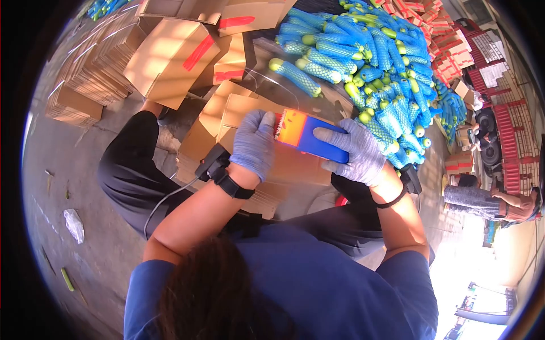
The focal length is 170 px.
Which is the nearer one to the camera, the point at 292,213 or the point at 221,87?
the point at 221,87

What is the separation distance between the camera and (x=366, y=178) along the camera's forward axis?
31.1cm

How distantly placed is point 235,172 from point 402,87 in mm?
1069

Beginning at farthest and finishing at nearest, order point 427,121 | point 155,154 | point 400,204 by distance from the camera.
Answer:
point 427,121 → point 155,154 → point 400,204

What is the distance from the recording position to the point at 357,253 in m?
0.436

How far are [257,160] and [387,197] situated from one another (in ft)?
0.863

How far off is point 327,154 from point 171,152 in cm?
65.5

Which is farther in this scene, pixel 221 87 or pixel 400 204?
pixel 221 87

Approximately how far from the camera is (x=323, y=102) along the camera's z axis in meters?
0.877

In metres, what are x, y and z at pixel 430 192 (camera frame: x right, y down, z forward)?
(1.347, 0.184, 1.224)

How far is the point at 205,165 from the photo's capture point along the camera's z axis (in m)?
0.266

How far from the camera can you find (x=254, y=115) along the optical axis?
27.8 centimetres

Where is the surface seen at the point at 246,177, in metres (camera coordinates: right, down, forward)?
(-0.064, 0.007, 0.261)

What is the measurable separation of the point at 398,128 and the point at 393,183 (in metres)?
0.730

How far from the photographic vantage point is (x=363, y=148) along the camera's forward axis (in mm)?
283

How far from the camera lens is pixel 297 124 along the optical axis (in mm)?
276

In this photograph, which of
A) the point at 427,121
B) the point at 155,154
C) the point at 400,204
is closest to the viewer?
the point at 400,204

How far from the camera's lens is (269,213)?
694 millimetres

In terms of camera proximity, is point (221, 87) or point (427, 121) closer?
point (221, 87)

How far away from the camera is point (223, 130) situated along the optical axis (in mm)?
344

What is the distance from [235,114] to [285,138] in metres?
0.151

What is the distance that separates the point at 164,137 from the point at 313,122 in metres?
0.667

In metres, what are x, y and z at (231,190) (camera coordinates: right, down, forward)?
(-0.083, 0.026, 0.248)
